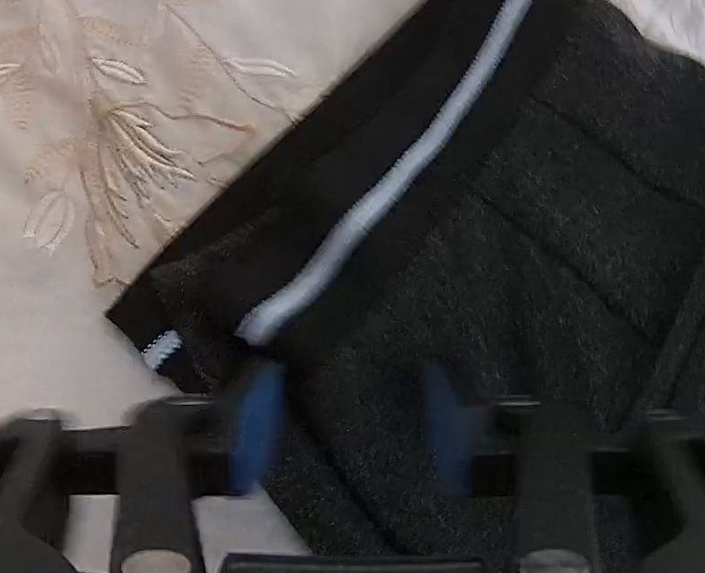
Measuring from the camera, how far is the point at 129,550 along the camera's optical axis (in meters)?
0.065

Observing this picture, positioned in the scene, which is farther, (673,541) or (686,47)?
(686,47)

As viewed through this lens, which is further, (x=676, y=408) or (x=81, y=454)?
(x=676, y=408)

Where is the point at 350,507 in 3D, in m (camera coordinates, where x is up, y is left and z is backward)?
(-0.052, 0.001, -0.153)

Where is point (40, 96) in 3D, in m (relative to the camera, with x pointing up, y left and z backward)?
(0.051, 0.087, -0.167)

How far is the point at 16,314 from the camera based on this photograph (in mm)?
155

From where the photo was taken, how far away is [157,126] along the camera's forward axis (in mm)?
173

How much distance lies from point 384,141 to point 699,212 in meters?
0.089

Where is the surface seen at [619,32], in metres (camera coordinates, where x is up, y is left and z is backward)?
(0.073, -0.079, -0.177)

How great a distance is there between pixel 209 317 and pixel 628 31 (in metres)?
0.145

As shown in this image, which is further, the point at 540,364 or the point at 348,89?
the point at 348,89

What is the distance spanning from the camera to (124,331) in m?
0.155

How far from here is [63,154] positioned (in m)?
0.166

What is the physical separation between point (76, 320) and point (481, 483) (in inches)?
4.33

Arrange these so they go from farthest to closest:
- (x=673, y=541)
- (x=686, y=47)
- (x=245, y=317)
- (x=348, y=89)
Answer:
(x=686, y=47) > (x=348, y=89) > (x=245, y=317) > (x=673, y=541)

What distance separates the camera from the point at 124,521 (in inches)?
2.77

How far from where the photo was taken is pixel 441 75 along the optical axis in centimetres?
17.8

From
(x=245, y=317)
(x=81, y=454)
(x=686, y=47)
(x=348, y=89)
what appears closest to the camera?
(x=81, y=454)

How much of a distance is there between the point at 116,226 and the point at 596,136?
0.427ft

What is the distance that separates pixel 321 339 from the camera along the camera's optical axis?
0.155 metres

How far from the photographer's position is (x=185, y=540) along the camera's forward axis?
0.067 m

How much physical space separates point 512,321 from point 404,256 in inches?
1.21

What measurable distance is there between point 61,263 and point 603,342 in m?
0.138
